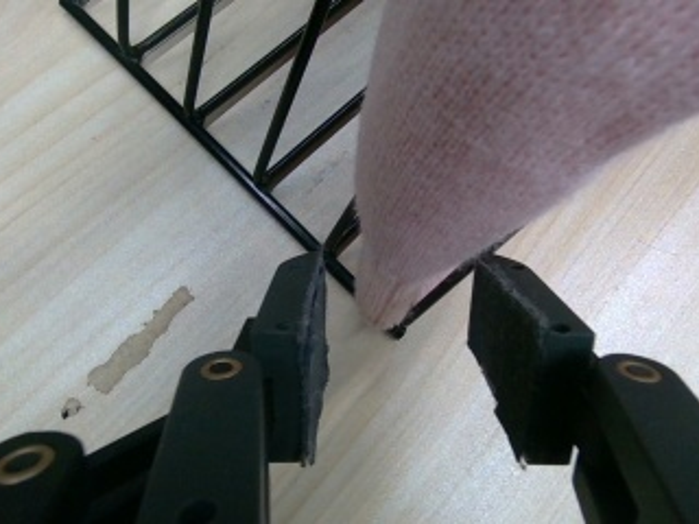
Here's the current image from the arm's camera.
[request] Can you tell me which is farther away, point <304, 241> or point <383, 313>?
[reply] point <304, 241>
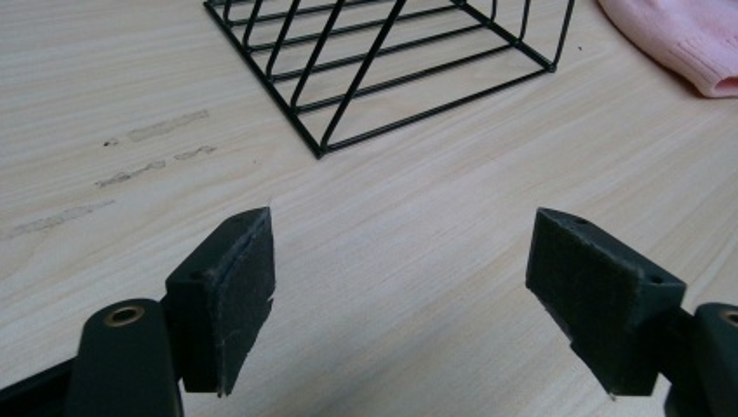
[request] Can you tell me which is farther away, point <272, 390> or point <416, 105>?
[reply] point <416, 105>
